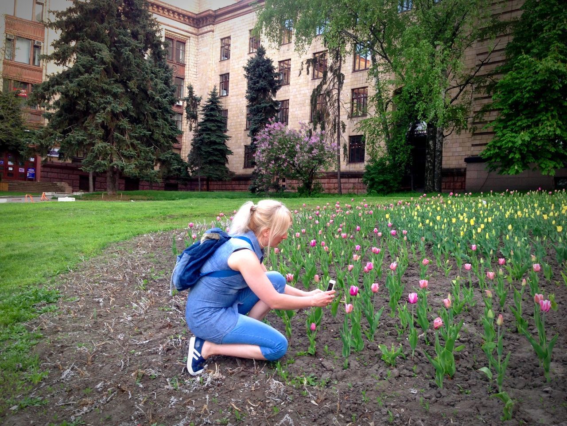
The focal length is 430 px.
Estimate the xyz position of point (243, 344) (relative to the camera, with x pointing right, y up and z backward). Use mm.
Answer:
(-304, -994, -3264)

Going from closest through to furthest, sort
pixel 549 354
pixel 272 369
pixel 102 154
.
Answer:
pixel 549 354 < pixel 272 369 < pixel 102 154

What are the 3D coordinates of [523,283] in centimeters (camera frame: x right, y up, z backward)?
(200, -59, -359)

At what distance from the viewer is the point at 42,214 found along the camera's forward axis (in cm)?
1213

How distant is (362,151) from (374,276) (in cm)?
2746

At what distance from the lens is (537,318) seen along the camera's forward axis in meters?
2.93

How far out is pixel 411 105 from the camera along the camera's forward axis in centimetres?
2034

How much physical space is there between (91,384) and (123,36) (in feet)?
86.1

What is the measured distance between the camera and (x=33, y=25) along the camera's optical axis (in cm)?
3488

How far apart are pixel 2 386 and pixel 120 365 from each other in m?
0.85

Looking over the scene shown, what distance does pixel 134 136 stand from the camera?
25438 millimetres

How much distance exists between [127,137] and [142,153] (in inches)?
48.8

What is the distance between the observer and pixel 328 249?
18.5 feet

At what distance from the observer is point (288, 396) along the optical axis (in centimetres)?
294

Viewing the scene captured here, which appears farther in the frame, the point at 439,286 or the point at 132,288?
the point at 132,288

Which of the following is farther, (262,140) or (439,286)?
(262,140)

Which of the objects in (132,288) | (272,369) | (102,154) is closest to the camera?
(272,369)

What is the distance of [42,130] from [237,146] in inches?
678

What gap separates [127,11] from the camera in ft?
86.9

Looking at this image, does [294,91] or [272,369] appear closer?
[272,369]

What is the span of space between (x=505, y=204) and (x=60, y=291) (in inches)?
311

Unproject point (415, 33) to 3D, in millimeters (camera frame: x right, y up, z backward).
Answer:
(5694, 7707, -18531)

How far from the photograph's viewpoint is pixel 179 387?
3.13 m
